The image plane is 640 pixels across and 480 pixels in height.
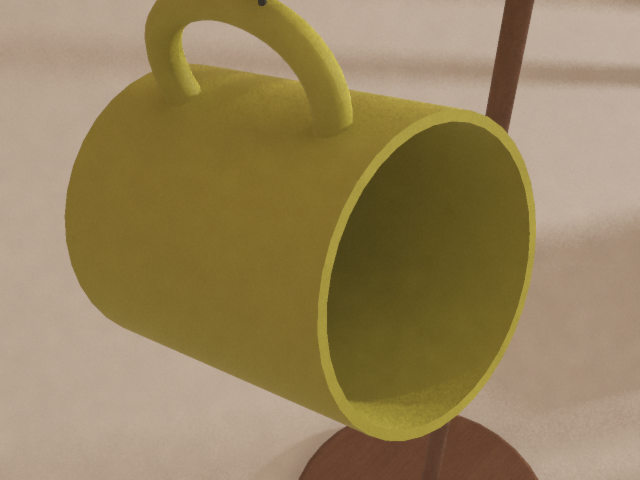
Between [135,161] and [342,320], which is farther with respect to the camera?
[342,320]

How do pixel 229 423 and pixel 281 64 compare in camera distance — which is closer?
pixel 229 423

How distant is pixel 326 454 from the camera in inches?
28.27

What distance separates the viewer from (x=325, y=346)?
27.1 centimetres

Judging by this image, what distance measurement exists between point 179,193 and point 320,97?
0.05 metres

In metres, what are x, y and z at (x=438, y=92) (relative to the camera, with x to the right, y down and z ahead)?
(0.095, -0.118, 0.941)

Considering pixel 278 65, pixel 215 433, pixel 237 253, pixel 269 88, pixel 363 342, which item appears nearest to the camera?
pixel 237 253

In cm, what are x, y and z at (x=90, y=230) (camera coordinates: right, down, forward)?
(-6.4, -0.3, 32.6)

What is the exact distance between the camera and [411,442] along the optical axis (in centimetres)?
72.4

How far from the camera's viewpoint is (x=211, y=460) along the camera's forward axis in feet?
2.39

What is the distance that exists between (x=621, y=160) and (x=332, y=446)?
340 millimetres

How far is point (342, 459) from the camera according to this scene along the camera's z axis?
2.349 feet

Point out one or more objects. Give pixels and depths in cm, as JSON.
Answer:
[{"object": "mug", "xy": [266, 207], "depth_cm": 28.0}]

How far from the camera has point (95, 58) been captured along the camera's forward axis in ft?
3.15

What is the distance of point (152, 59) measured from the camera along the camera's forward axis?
0.31 m

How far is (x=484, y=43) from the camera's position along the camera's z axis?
3.212 feet

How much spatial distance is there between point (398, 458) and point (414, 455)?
0.01 meters

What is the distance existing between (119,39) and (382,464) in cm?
44.9
